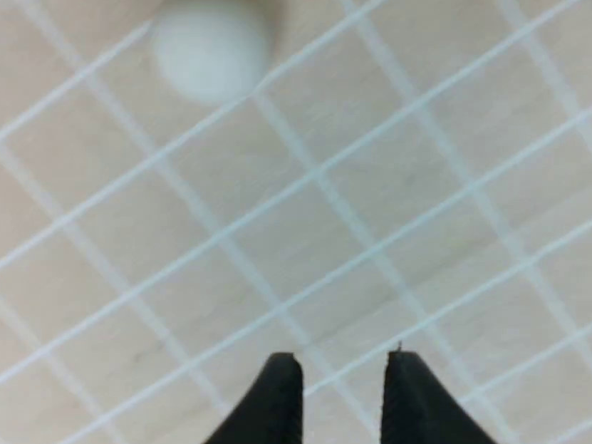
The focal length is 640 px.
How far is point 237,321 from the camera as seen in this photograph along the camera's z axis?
267 mm

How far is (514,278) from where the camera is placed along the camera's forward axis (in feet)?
0.845

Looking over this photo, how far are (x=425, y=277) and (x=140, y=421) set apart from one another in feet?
0.452

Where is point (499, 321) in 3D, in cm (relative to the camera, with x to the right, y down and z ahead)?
(8.4, 4.1, 26.2)

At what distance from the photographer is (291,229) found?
256mm

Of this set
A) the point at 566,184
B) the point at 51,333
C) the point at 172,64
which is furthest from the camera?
the point at 51,333

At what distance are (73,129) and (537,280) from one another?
191 mm

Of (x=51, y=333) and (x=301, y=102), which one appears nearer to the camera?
(x=301, y=102)

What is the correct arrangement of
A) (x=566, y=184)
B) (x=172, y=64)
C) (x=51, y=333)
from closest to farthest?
(x=172, y=64), (x=566, y=184), (x=51, y=333)

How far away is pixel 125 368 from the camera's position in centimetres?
27.5

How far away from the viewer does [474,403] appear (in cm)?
27.3

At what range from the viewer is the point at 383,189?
251 mm

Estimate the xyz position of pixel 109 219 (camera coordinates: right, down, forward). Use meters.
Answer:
(-0.073, -0.001, 0.258)

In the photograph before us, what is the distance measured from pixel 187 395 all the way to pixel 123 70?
135 mm

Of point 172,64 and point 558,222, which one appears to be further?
point 558,222

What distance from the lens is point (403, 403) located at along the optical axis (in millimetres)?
94

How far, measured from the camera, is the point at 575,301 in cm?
25.9

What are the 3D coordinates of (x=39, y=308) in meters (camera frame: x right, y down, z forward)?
(-0.105, 0.035, 0.269)

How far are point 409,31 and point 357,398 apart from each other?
0.496ft

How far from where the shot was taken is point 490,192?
250mm

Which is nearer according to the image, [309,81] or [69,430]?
[309,81]

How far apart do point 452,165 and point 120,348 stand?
156mm

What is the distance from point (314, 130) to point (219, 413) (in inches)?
5.07
